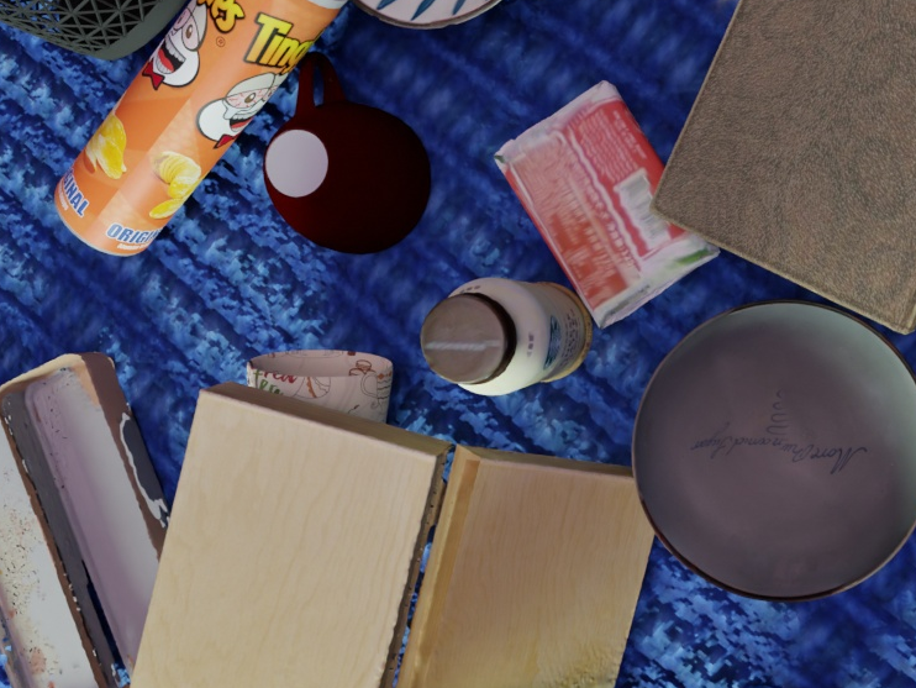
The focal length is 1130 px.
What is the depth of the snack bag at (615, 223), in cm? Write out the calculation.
Endpoints: (551, 115), (662, 292)
Real size: about 11.3 cm
Size in pixels = sqrt((662 - 551)^2 + (292 - 115)^2) = 209 px
Distance = focal length * real size / size in pixels = 1130 * 11.3 / 209 = 61.1 cm
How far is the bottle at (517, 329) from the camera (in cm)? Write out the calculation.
Endpoints: (420, 336), (592, 336)
Real size: about 8.6 cm
Size in pixels = 592 - 420 = 172 px
Distance = focal length * real size / size in pixels = 1130 * 8.6 / 172 = 56.5 cm
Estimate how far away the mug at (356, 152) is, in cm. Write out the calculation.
Endpoints: (284, 124), (412, 230)
Real size: about 9.3 cm
Size in pixels = sqrt((412 - 284)^2 + (230 - 124)^2) = 166 px
Distance = focal length * real size / size in pixels = 1130 * 9.3 / 166 = 63.3 cm
